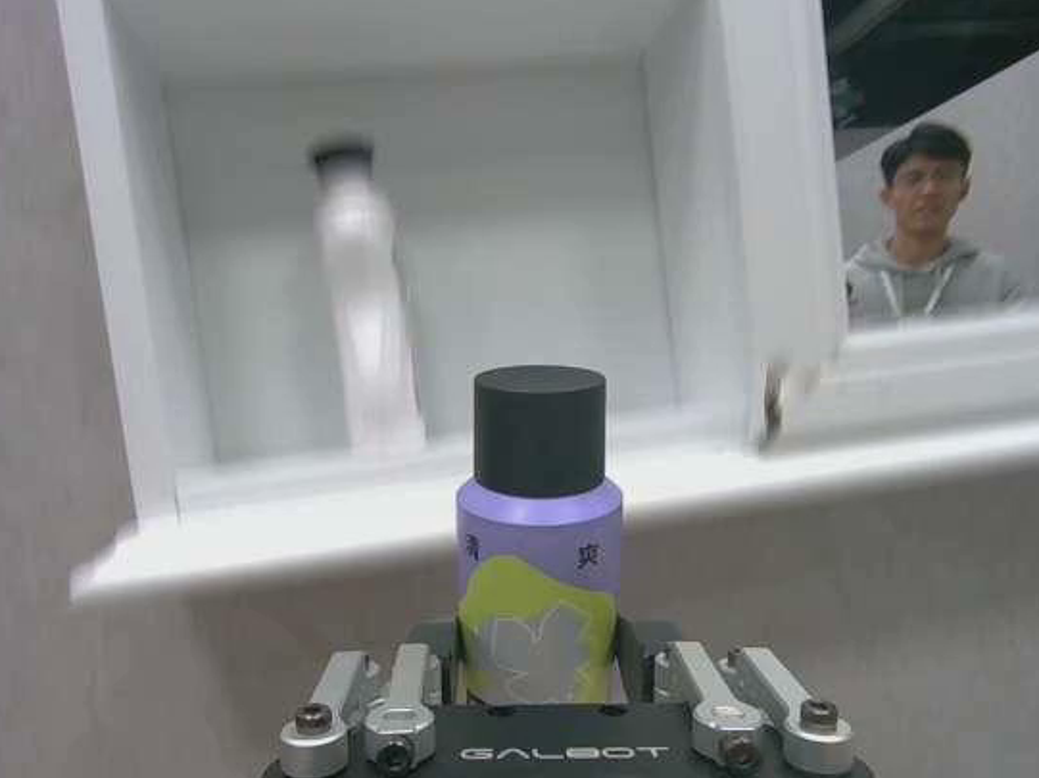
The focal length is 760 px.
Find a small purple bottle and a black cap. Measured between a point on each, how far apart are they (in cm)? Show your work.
Small purple bottle: at (538, 508), depth ≈ 18.3 cm
Black cap: at (350, 148), depth ≈ 35.4 cm
Gap across the image ≈ 17.8 cm
Depth gap = 35.4 - 18.3 = 17.1 cm
Distance = √(gap across the image² + depth gap²) = √(17.8² + 17.1²) = 24.7 cm
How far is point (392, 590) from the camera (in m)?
0.44
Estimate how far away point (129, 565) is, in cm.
30.0
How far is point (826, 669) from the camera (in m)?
0.48
